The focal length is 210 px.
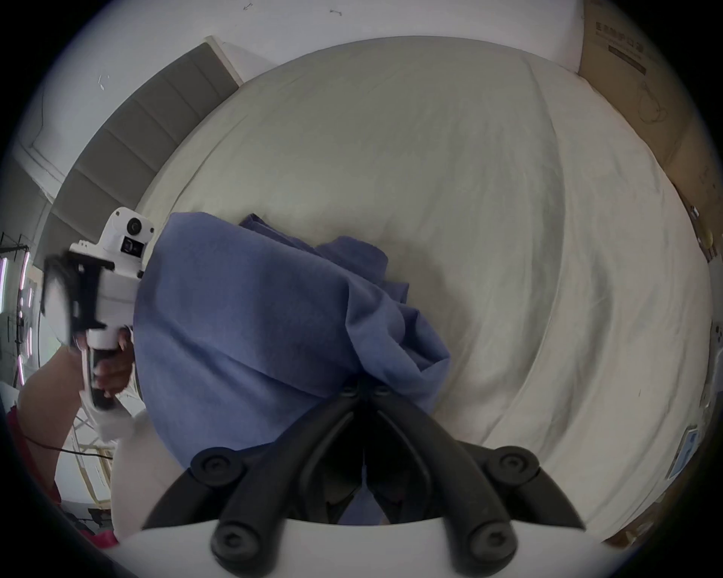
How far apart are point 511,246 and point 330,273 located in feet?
0.343

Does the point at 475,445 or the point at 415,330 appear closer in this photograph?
the point at 475,445

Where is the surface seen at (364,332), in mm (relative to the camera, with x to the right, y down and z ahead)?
(1, 19, 95)

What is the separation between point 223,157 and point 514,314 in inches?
14.93

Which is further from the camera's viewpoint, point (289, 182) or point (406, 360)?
point (289, 182)

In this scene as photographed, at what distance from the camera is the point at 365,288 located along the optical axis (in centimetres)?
10.4

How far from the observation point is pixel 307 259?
0.110 meters

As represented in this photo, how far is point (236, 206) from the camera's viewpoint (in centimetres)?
17.6

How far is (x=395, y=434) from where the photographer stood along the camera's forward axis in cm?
6.4

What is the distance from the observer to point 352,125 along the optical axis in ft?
0.566

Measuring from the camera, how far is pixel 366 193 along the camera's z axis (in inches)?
5.46

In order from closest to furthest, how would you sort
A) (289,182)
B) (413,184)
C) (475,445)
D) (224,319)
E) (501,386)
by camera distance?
(475,445), (501,386), (224,319), (413,184), (289,182)

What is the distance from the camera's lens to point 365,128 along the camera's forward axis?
0.545 feet

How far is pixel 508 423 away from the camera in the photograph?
0.077 metres

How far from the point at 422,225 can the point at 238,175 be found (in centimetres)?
21.4

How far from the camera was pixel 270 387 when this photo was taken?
0.107 metres

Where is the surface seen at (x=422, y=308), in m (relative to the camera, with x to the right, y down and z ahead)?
(0.031, 0.010, 0.107)

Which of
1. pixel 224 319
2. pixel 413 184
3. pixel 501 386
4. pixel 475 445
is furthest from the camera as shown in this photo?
pixel 413 184

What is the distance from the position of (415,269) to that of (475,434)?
0.305 ft

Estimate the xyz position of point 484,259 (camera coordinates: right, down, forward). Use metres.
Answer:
(0.068, -0.016, 0.105)

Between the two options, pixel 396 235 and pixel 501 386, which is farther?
pixel 396 235

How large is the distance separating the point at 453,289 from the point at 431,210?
0.169 ft

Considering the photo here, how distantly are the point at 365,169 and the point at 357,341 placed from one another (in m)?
0.125
